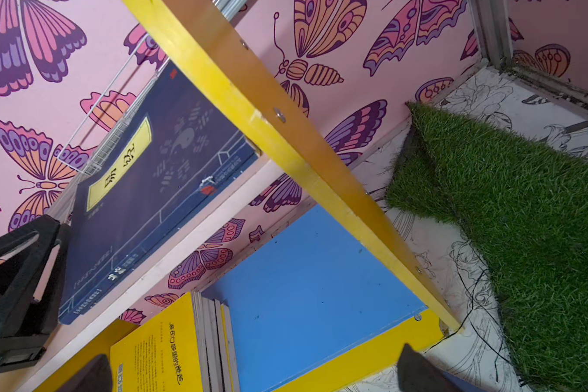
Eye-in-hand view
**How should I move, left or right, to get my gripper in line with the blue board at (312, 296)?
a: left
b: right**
b

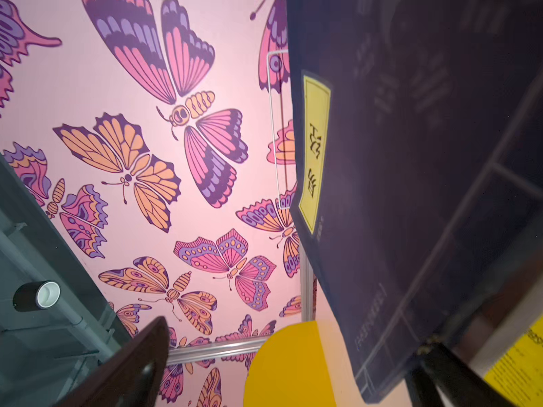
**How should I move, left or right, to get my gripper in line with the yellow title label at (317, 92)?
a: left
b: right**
b

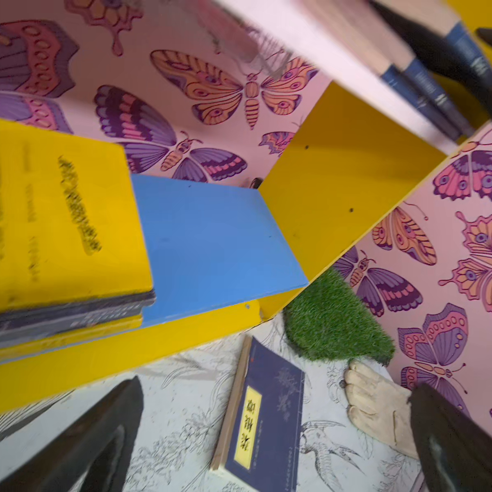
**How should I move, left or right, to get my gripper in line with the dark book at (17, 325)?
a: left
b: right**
a

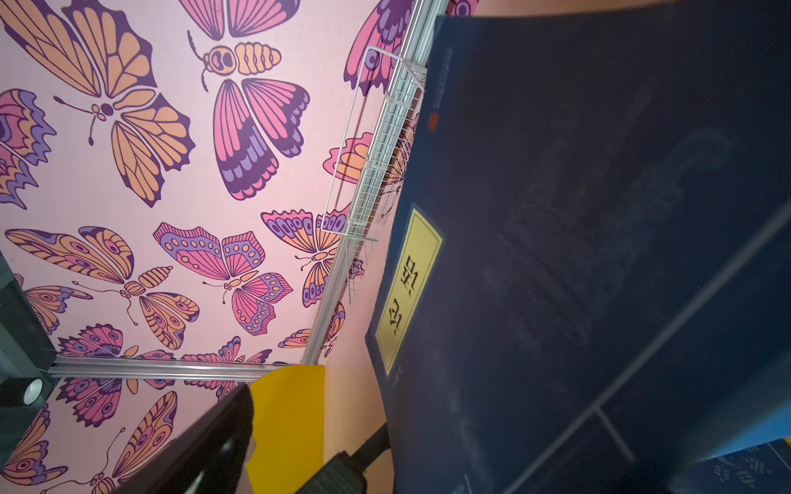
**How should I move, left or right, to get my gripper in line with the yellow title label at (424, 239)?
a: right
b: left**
a

